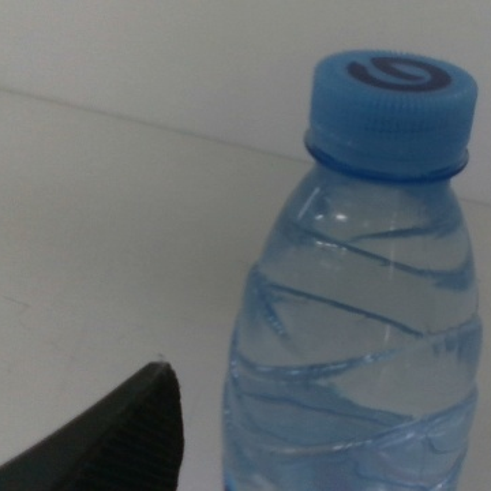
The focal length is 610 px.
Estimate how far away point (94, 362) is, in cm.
26.3
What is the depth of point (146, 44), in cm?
43.6
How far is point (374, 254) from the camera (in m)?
0.36
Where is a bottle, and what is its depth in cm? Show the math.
Location: (370, 285)
Opposite edges: (251, 270), (473, 270)
Size in pixels = 473 - 251 = 222 px
Real size ≈ 12.6 cm
Distance from the camera = focal length · real size / size in pixels = 610 · 12.6 / 222 = 34.6 cm
